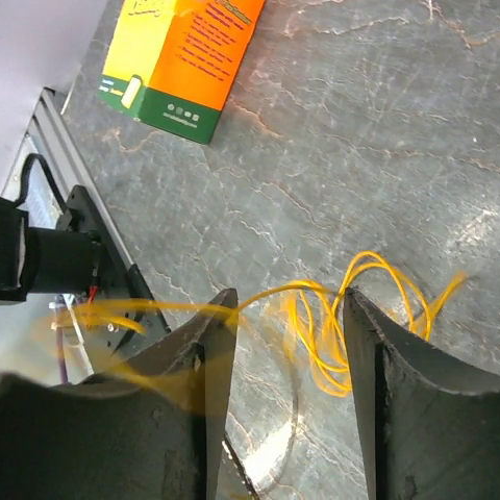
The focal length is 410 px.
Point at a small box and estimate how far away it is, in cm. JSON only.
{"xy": [175, 54], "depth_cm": 27.6}
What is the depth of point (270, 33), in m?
0.300
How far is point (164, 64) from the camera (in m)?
0.274
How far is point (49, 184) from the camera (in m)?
0.522
